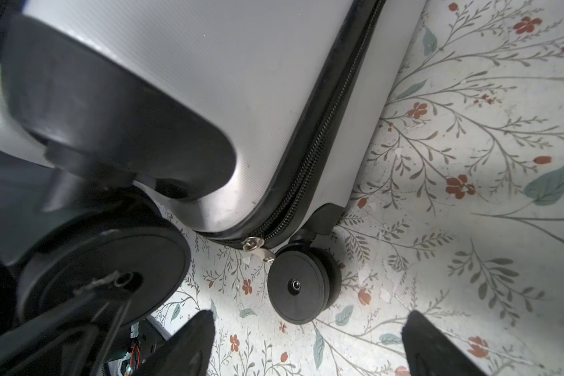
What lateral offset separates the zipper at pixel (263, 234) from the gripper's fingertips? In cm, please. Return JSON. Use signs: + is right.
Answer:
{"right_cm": -2.6}
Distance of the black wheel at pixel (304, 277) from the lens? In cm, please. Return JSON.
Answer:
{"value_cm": 18.9}
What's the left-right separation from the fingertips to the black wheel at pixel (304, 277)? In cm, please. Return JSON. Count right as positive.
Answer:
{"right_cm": -0.2}
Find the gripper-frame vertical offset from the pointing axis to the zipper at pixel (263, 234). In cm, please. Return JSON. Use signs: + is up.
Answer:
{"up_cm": 0.5}
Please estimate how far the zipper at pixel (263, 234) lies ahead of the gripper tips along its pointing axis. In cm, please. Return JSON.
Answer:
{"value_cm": 5.2}
